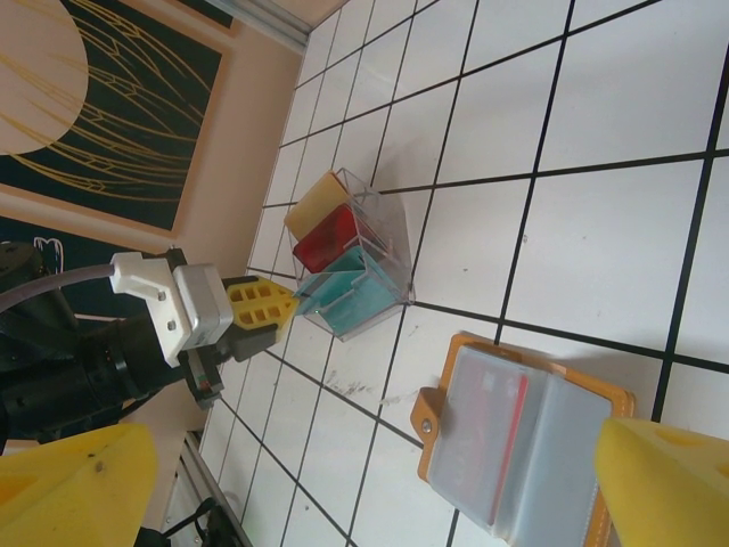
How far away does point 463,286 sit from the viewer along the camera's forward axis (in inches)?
12.88

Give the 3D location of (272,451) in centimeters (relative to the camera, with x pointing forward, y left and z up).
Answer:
(50.3, 10.2, -19.5)

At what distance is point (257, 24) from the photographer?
0.754 m

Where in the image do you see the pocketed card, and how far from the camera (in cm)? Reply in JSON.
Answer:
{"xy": [484, 427], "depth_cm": 26.8}

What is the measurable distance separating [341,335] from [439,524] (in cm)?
18.8

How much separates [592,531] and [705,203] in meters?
0.163

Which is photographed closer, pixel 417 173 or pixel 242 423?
pixel 417 173

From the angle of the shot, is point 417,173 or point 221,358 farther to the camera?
point 417,173

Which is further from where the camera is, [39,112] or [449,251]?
[39,112]

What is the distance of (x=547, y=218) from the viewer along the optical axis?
0.283 m

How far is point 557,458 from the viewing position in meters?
0.230

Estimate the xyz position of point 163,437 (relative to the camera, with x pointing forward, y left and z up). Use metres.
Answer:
(0.748, 0.336, -0.266)

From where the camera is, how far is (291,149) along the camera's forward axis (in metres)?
0.677

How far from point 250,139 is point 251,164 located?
43 millimetres

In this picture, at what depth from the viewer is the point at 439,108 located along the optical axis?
1.314ft

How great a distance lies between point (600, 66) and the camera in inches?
10.86

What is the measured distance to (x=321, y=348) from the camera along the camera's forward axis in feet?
1.542

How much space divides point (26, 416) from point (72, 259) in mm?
442
